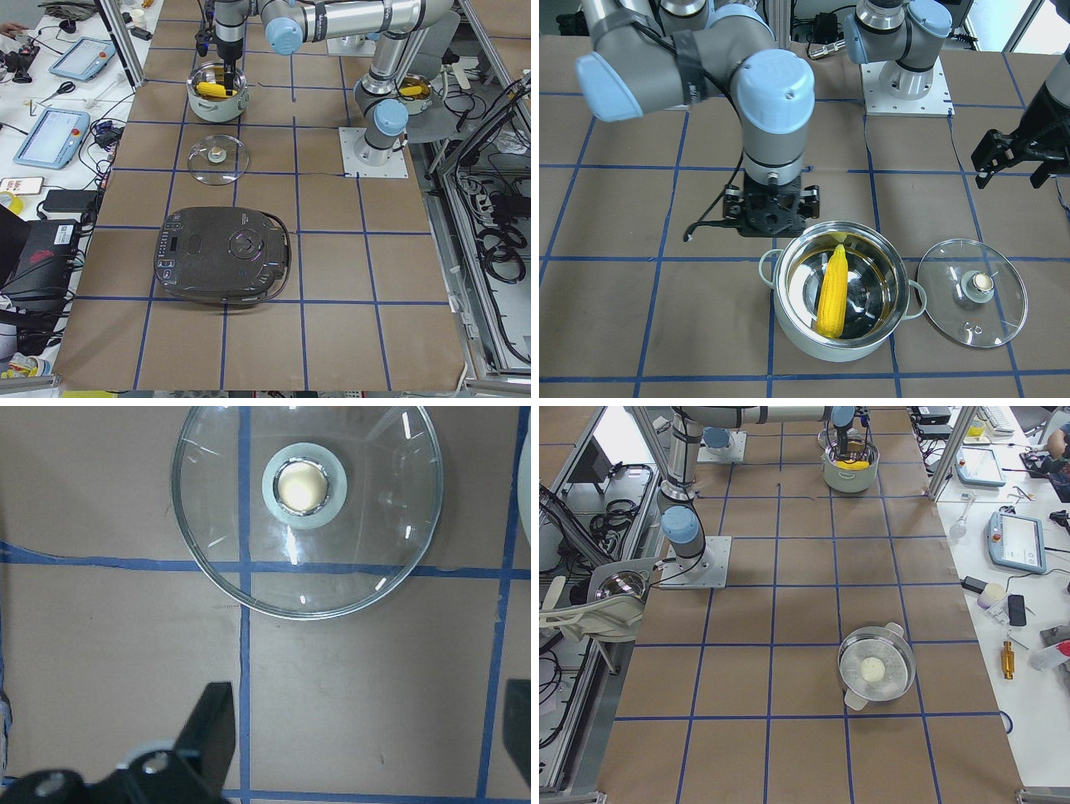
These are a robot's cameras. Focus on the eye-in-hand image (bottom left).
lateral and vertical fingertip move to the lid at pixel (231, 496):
11 centimeters to the left, 5 centimeters up
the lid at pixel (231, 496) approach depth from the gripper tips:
29 centimeters
